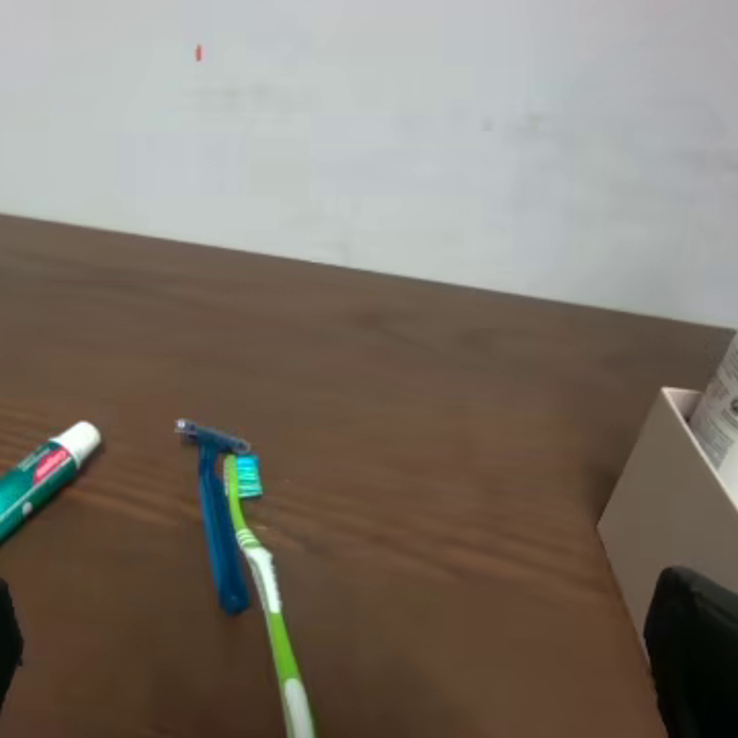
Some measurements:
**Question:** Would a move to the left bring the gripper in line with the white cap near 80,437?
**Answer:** Yes

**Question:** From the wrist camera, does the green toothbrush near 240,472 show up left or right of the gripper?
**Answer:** left

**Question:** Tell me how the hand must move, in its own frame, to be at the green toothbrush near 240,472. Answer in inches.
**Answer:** 1.6 to the left, 5.2 down, 8.8 forward

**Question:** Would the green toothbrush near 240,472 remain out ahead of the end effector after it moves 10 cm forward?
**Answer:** Yes

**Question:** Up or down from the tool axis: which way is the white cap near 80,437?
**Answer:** down

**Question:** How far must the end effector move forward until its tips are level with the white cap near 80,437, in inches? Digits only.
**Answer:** 8.8

